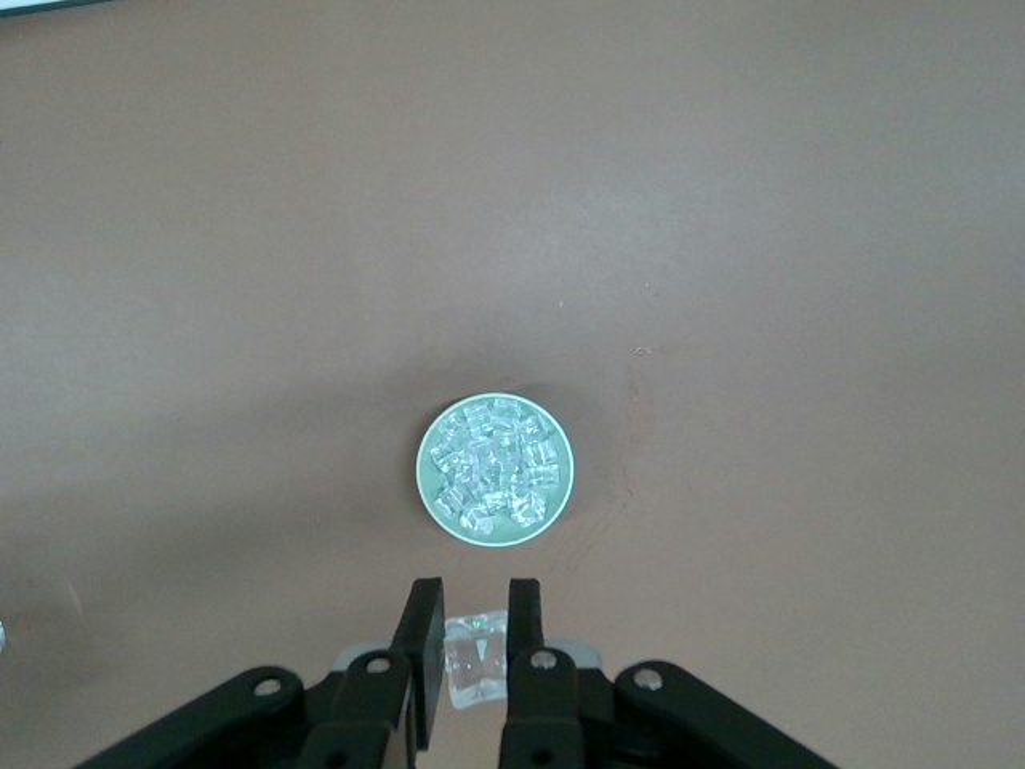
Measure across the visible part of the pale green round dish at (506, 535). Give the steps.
Actual span ≈ 13.5 cm
Edge pixels: (417, 470), (574, 470)
Apparent span = 574 - 417 = 157 px
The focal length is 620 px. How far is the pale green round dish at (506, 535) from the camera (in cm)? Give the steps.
Distance from the camera = focal length × actual span / apparent span = 620 × 13.5 / 157 = 53.3 cm
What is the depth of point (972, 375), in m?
0.580
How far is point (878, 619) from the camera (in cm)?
61.1
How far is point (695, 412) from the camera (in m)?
0.579
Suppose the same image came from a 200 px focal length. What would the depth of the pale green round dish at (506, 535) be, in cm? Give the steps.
Distance from the camera = focal length × actual span / apparent span = 200 × 13.5 / 157 = 17.2 cm
